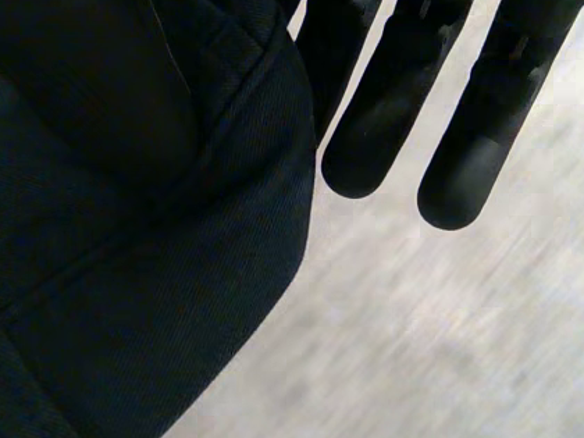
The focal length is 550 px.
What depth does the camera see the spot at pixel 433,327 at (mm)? 666
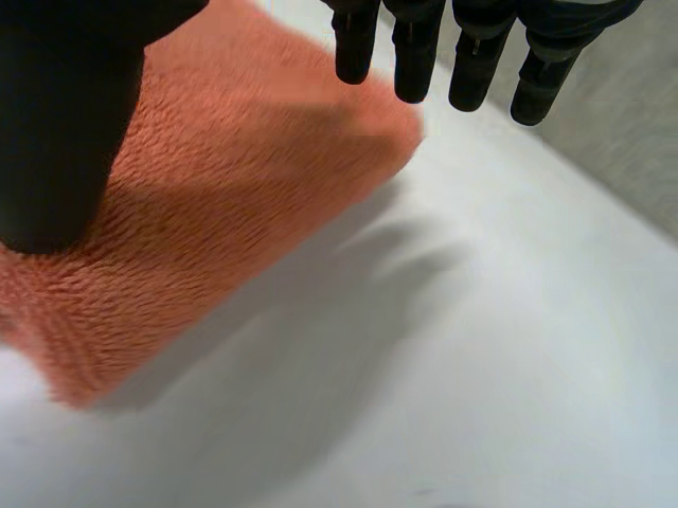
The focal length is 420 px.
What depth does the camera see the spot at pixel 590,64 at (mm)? 512
